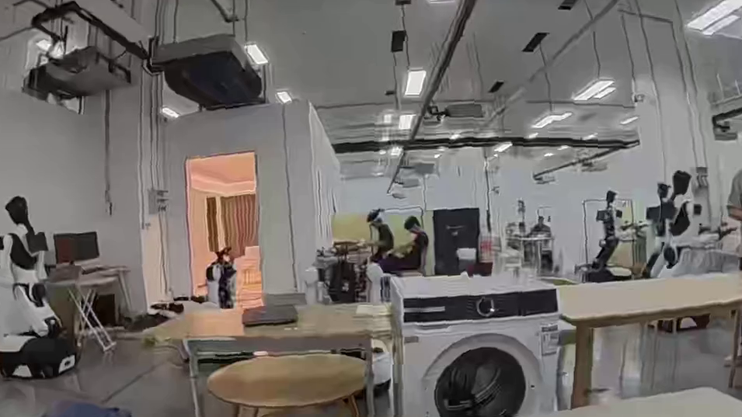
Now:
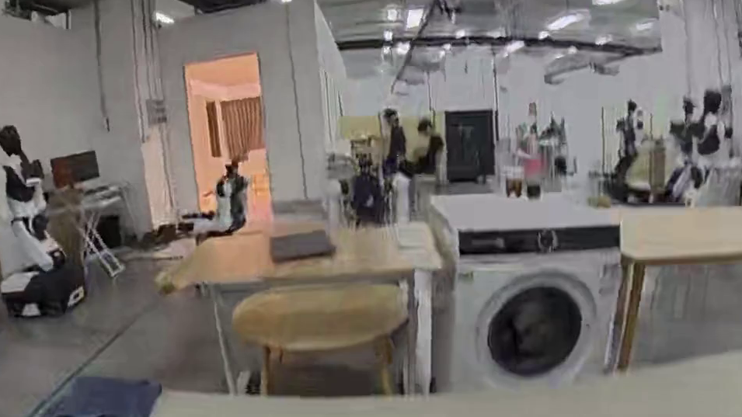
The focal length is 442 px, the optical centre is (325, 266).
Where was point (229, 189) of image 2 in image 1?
[218, 273]
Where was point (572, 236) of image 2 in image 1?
[510, 301]
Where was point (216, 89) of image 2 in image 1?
[216, 184]
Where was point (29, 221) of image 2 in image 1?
[30, 288]
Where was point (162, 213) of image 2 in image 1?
[156, 297]
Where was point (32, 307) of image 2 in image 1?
[24, 369]
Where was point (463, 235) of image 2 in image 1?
[408, 302]
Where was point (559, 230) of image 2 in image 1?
[498, 296]
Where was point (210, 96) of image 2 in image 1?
[210, 191]
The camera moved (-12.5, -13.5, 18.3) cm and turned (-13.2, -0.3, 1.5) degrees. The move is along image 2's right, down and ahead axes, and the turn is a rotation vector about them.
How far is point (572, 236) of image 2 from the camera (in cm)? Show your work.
Same point in image 1: (510, 301)
Lens distortion: too large to triangulate
Depth ≈ 126.0 cm
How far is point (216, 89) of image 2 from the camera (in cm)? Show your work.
Same point in image 1: (216, 184)
Lens distortion: too large to triangulate
Depth ≈ 625.3 cm
